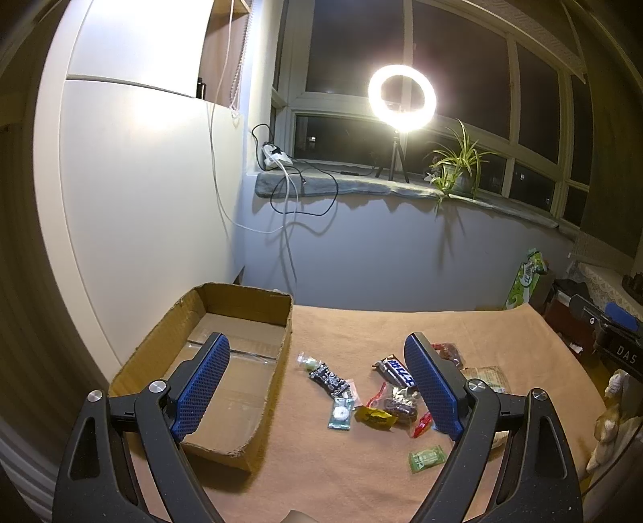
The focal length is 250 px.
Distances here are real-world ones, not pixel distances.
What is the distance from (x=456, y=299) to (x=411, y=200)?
0.459 meters

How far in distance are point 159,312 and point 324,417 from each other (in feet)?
1.048

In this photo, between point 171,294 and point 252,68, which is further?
point 252,68

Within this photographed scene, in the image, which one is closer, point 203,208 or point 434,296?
point 203,208

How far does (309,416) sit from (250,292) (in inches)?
8.29

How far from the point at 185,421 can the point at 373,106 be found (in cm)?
96.7

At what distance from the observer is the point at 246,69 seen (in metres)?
0.566

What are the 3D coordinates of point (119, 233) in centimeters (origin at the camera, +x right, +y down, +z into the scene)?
(-26.3, -4.5, 24.9)

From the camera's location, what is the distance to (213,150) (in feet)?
1.626

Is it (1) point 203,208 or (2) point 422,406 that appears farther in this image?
(1) point 203,208

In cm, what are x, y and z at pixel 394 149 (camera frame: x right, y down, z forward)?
(28.8, -44.5, 82.3)

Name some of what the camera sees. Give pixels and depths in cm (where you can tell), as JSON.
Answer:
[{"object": "white panel", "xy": [140, 200], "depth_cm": 28.6}, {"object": "yellow candy", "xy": [373, 416], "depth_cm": 24.1}, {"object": "black patterned wrapper", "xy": [330, 378], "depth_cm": 29.9}, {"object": "potted plant", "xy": [456, 169], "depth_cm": 68.0}, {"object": "empty cardboard box", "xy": [240, 305], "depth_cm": 39.1}, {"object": "ring light", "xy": [402, 98]}]

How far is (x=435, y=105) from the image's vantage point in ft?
2.355

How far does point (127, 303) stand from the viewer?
275mm

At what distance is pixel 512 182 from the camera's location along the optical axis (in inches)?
52.75

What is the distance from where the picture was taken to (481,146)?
1.281 meters

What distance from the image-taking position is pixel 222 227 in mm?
623

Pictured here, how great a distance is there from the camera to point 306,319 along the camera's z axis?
16.41 inches
